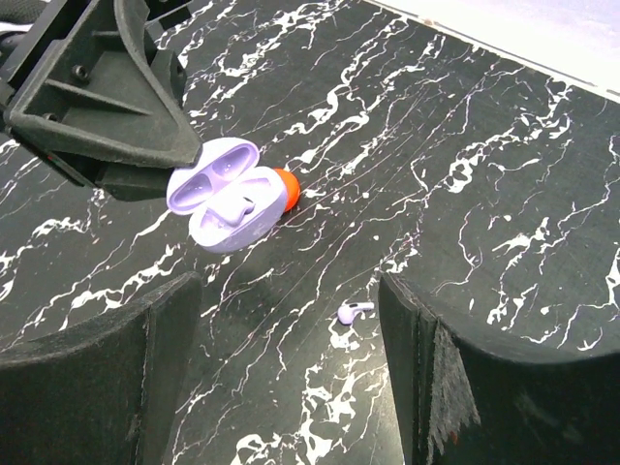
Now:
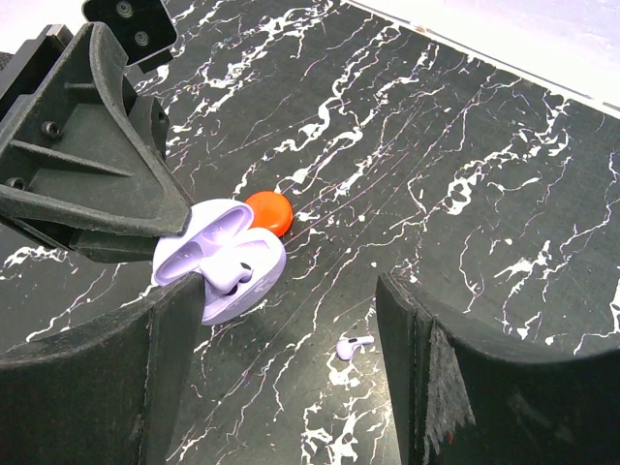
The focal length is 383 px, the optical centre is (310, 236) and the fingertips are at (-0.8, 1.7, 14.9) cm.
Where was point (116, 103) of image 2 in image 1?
[138, 49]
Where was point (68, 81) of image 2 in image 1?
[95, 29]
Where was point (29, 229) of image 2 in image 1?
[61, 163]
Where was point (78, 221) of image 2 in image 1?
[104, 152]
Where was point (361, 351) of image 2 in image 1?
[362, 317]
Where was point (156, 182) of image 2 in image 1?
[172, 120]
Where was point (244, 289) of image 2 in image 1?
[247, 219]
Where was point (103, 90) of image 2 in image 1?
[126, 37]
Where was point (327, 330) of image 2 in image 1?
[329, 297]
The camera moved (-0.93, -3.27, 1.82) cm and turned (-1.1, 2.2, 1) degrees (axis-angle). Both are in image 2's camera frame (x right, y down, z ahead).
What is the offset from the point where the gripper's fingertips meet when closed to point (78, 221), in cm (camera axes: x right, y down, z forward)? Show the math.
Same point in image 1: (104, 152)
Lens distortion: small
Without the rotation = (104, 152) rotated by (1.1, -2.2, -1) degrees = (82, 146)
Shift in y = 146 - 221 = -75 px
Pixels from centre = 146 - 236 = -90 px
Depth = (focal length × move down - pixels from centre × move ahead) / shift = (383 × (-3.27) - (-90) × 1.82) / (-75) = (-1252.41 - (-163.8)) / (-75) = -1088.61 / (-75) = 14.5 cm
Right of the camera = (x - centre x) × depth / focal length = (78 - 310) × 14.5 / 383 = -8.8 cm
Down from the camera = (y - centre y) × depth / focal length = (221 - 236) × 14.5 / 383 = -0.6 cm
From the fingertips = (right, down, depth) - fingertips = (-8.8, -0.6, 14.5) - (-0.8, 1.7, 14.9) = (-8.0, -2.3, -0.4) cm
Between the fingers? no
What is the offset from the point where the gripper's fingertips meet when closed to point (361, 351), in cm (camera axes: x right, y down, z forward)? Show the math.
Same point in image 1: (362, 317)
Lens distortion: small
Without the rotation = (362, 317) rotated by (1.1, -2.2, -1) degrees = (348, 308)
Shift in y = 308 - 351 = -43 px
Pixels from centre = 308 - 236 = 72 px
Depth = (focal length × move down - pixels from centre × move ahead) / shift = (383 × (-3.27) - 72 × 1.82) / (-43) = (-1252.41 - 131.04) / (-43) = -1383.45 / (-43) = 32.2 cm
Right of the camera = (x - centre x) × depth / focal length = (361 - 310) × 32.2 / 383 = 4.3 cm
Down from the camera = (y - centre y) × depth / focal length = (351 - 236) × 32.2 / 383 = 9.7 cm
From the fingertips = (right, down, depth) - fingertips = (4.3, 9.7, 32.2) - (-0.8, 1.7, 14.9) = (5.1, 8.0, 17.3) cm
Between the fingers? no
